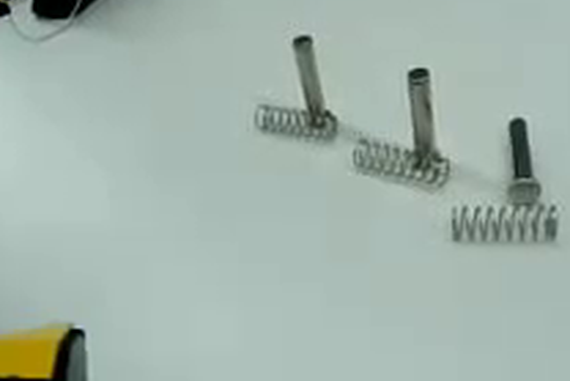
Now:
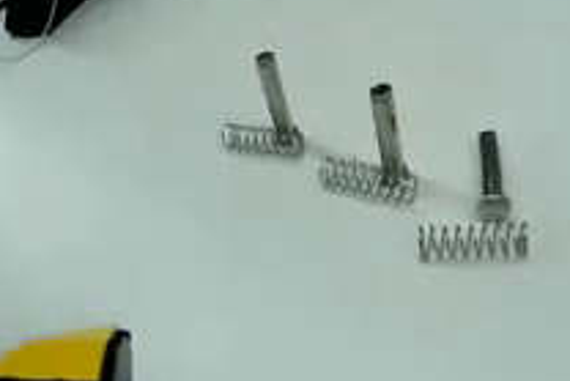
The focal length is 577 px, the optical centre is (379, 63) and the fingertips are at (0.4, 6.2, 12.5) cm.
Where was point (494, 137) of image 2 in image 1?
[523, 124]
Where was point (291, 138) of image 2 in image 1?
[325, 121]
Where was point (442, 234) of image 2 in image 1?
[474, 215]
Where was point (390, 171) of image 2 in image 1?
[423, 154]
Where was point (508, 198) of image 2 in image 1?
[538, 183]
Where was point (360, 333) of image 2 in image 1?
[391, 311]
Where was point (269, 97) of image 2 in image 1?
[304, 80]
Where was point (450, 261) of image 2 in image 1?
[481, 243]
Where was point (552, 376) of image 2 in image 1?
out of view
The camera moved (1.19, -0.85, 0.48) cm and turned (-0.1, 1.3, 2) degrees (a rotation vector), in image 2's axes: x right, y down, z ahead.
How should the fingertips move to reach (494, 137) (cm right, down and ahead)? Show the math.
In image 1: (523, 124)
Lens distortion: too large to triangulate
Depth by eye: about 31.2 cm
Right of the camera = (x - centre x) * depth / focal length = (494 - 379) * 31.2 / 577 = 6.2 cm
Down from the camera = (y - centre y) * depth / focal length = (137 - 63) * 31.2 / 577 = 4.0 cm
Offset = (right, down, depth) - fingertips = (6.2, 4.0, 31.2) - (0.4, 6.2, 12.5) = (5.8, -2.2, 18.7) cm
Between the fingers? no
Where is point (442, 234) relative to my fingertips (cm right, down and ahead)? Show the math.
In image 1: (474, 215)
Lens distortion: small
Corrected for the turn = (474, 215) rotated by (0.1, -1.3, -2) degrees = (466, 210)
Shift in x = 466 - 442 = 24 px
Pixels from centre = 466 - 379 = 87 px
Depth = (focal length * move right - pixels from centre * move ahead) / shift = (577 * 1.19 - 87 * 0.48) / 24 = (686.63 - 41.76) / 24 = 644.87 / 24 = 26.9 cm
Right of the camera: about 3.0 cm
Down from the camera: about 8.2 cm
Offset = (right, down, depth) - fingertips = (3.0, 8.2, 26.9) - (0.4, 6.2, 12.5) = (2.6, 2.0, 14.4) cm
Between the fingers? no
